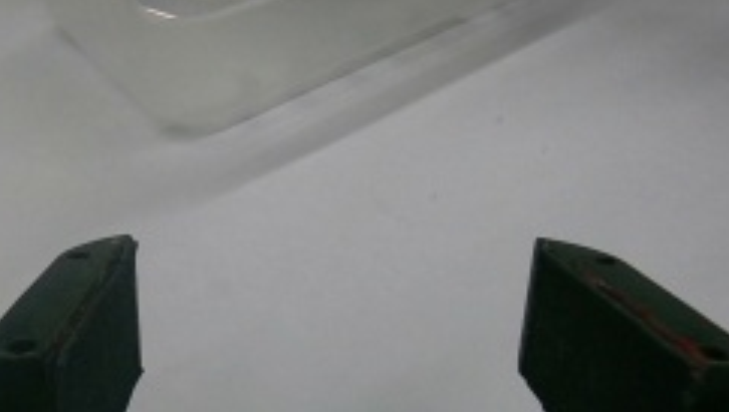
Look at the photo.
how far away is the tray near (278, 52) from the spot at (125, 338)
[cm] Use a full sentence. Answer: The segment joining the spot at (125, 338) and the tray near (278, 52) has a length of 17.3 cm.
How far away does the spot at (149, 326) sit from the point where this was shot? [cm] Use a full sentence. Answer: The camera depth at the spot at (149, 326) is 18.3 cm.
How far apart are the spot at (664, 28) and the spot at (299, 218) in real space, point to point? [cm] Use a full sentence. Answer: The vector from the spot at (664, 28) to the spot at (299, 218) has a length of 21.1 cm.
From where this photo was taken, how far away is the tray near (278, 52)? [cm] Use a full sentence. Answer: From the lens, the tray near (278, 52) is about 24.3 cm away.
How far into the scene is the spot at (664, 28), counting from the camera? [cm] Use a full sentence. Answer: Along the camera's viewing axis, the spot at (664, 28) is 33.0 cm out.
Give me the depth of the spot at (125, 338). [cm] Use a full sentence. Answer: From where the picture was taken, the spot at (125, 338) is about 8.7 cm away.
